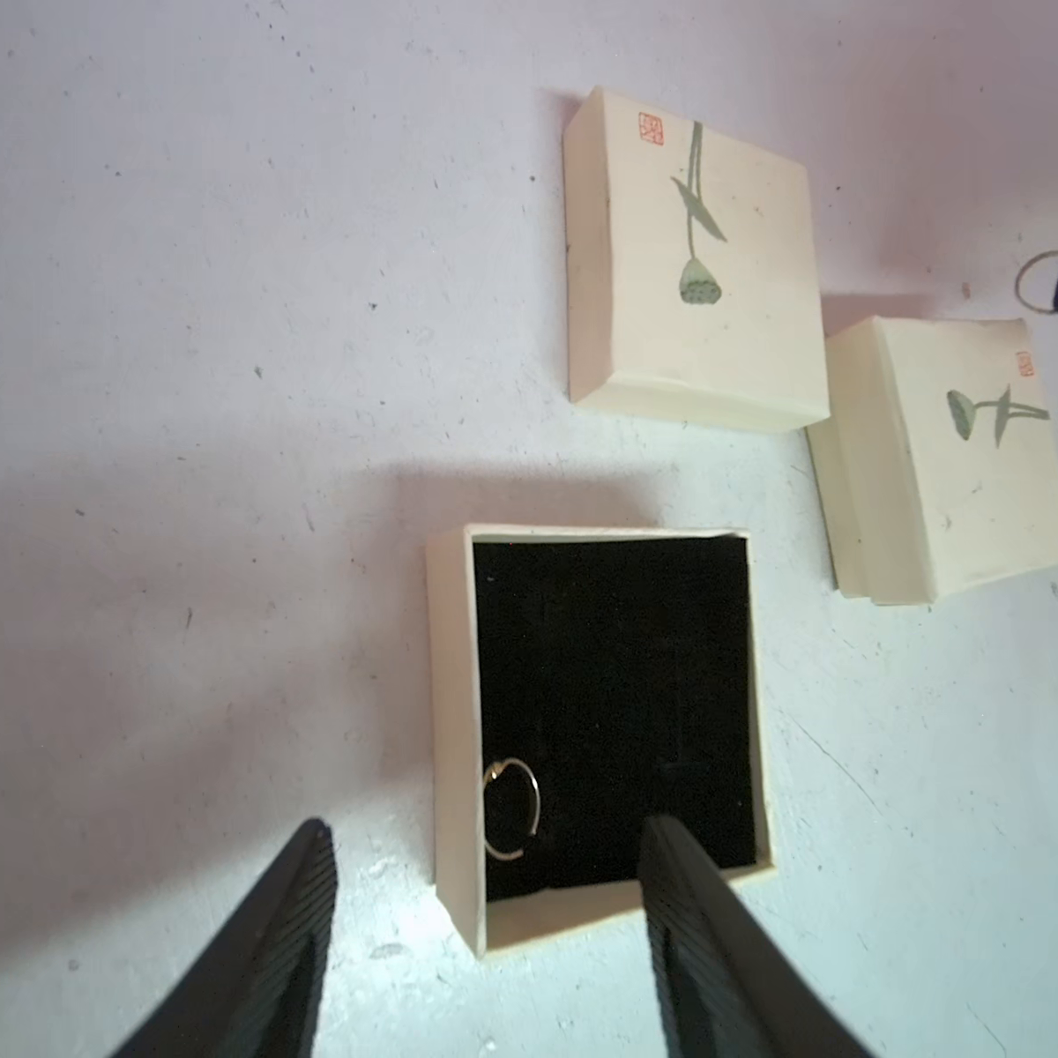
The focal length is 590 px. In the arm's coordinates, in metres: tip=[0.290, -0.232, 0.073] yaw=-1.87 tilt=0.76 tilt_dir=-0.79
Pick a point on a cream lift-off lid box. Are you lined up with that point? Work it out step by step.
Cream lift-off lid box: at (454, 686)
Going straight down, the gripper lands at: (390, 777)
Offset right in the image ~ 0.010 m
Offset up in the image ~ 0.022 m
Image right, in the arm's axes = (cos(yaw), sin(yaw)) = (cos(-1.87), sin(-1.87)) = (-0.295, -0.956)
Image up, in the arm's axes = (-sin(yaw), cos(yaw)) = (0.956, -0.295)
Move = offset right * image right + offset up * image up = 0.010 * (-0.295, -0.956) + 0.022 * (0.956, -0.295) = (0.018, -0.016) m
Target = tip + move = (0.290, -0.232) + (0.018, -0.016) = (0.308, -0.248) m
Length of the move = sqrt(0.018**2 + (-0.016)**2) = 0.024 m
Lined up (within 0.02 m)? 0.024 >= 0.02, so no
